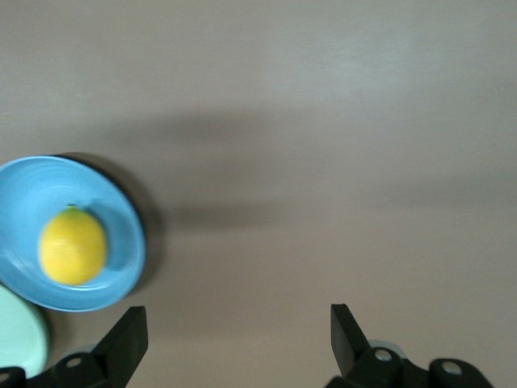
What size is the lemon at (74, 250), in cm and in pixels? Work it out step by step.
Actual size ~ 7.6 cm
Edges: (47, 223), (98, 274)
Size in the image = sqrt((98 - 47)**2 + (274 - 223)**2) = 72 px
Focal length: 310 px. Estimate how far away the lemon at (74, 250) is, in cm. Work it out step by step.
Distance = focal length * actual size / size in the image = 310 * 7.6 / 72 = 32.7 cm
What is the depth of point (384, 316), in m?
0.396
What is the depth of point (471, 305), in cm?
38.5
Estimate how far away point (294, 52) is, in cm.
31.1
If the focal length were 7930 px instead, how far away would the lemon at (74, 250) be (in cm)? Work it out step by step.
Distance = focal length * actual size / size in the image = 7930 * 7.6 / 72 = 837.1 cm
